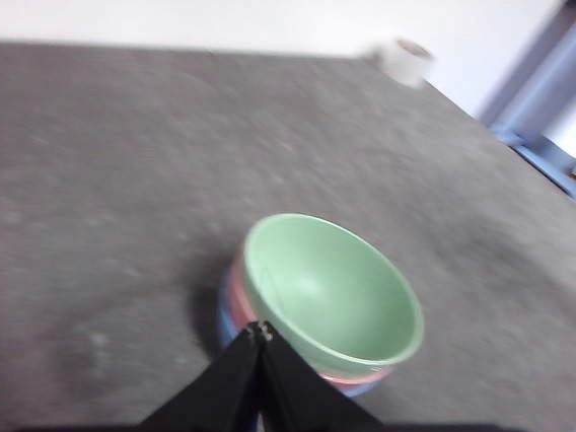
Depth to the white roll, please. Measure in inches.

~40.4 in

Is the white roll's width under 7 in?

yes

